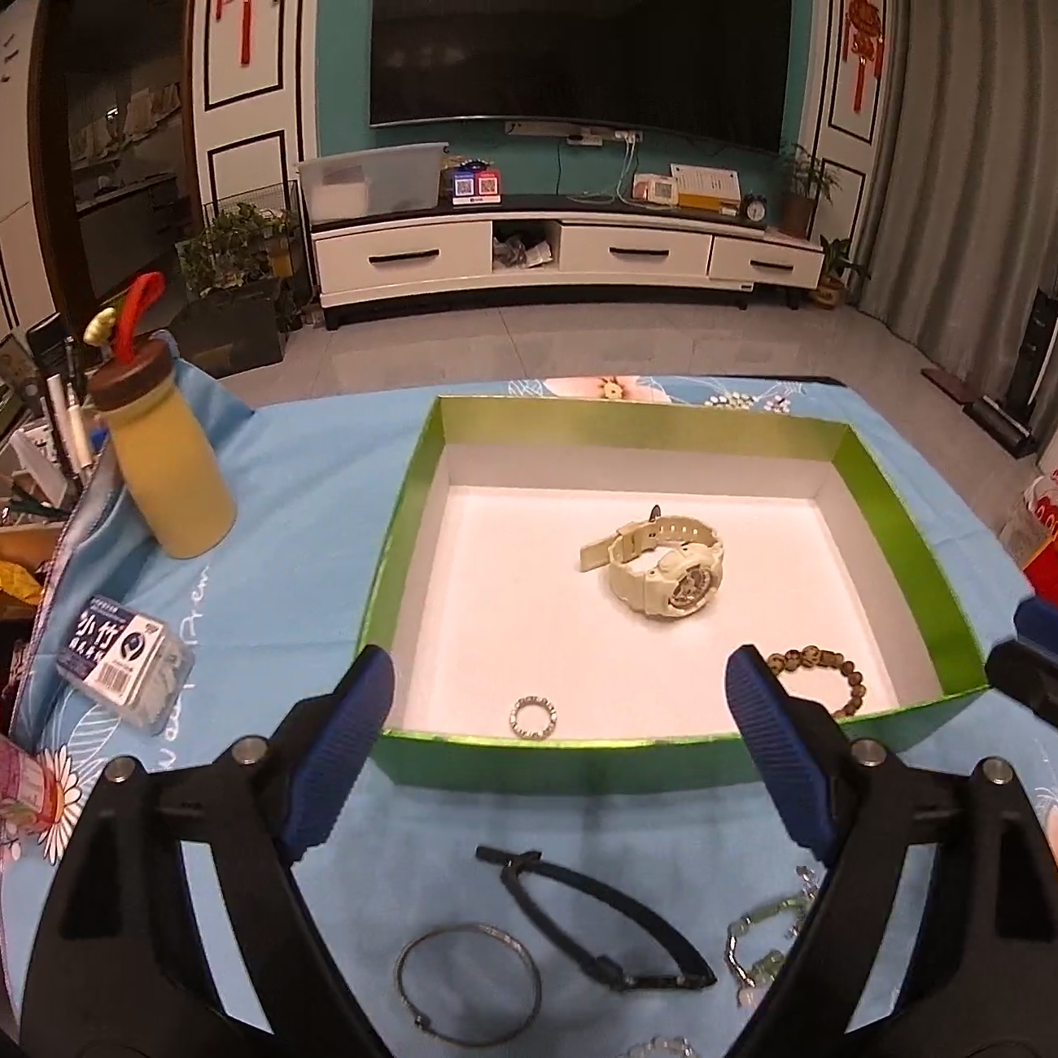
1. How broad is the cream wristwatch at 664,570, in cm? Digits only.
6.6
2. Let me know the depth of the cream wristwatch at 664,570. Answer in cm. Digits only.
24.7
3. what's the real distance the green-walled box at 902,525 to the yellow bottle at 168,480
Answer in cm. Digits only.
44.5
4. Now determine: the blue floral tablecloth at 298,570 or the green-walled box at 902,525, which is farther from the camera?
blue floral tablecloth
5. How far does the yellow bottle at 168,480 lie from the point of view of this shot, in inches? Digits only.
9.6
